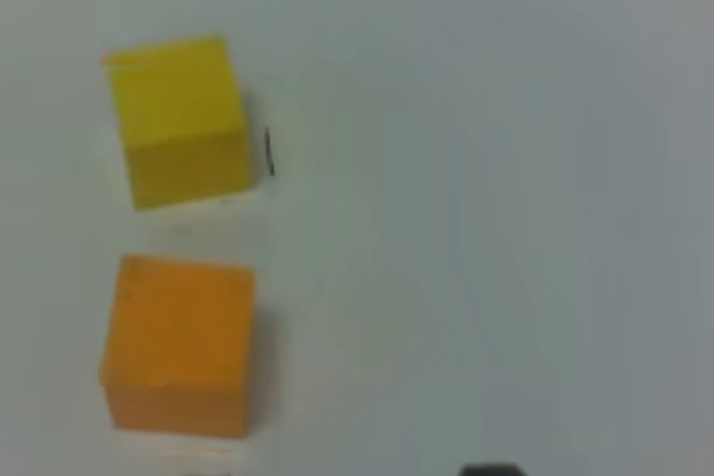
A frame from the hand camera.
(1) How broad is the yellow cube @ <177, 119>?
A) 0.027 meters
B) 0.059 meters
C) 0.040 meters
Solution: C
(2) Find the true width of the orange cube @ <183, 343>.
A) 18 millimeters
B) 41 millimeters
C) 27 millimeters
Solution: B
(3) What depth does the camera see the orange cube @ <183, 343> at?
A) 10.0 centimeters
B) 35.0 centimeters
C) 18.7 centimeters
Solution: B
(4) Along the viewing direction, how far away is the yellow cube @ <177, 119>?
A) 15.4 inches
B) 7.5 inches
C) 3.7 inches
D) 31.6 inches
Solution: A
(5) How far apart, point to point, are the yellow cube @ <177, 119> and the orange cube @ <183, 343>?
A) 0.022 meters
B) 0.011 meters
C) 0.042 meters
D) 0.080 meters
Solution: D
